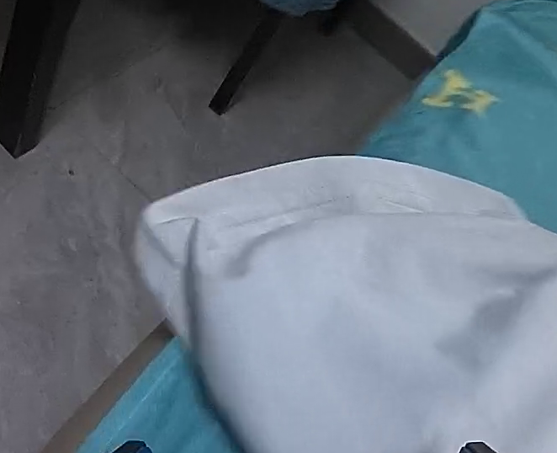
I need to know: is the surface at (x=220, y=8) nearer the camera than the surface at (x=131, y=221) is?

nope

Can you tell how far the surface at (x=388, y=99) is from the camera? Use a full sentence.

From the viewpoint of this photo, the surface at (x=388, y=99) is 1091 millimeters away.

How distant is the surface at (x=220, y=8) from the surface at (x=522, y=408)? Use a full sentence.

The actual distance between the surface at (x=522, y=408) and the surface at (x=220, y=8) is close to 933 millimeters.

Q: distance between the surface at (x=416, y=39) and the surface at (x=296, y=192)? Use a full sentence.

The direct distance between the surface at (x=416, y=39) and the surface at (x=296, y=192) works out to 955 millimeters.

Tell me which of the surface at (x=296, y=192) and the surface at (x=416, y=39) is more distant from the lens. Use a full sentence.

Comparing how far the surface at (x=296, y=192) and the surface at (x=416, y=39) are from the camera, the farther is the surface at (x=416, y=39).

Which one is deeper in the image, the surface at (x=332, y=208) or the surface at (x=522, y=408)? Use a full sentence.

Depth comparison of the surface at (x=522, y=408) and the surface at (x=332, y=208): the farther is the surface at (x=332, y=208).

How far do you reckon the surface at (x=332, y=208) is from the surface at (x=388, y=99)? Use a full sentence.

The distance of the surface at (x=332, y=208) from the surface at (x=388, y=99) is about 888 millimeters.

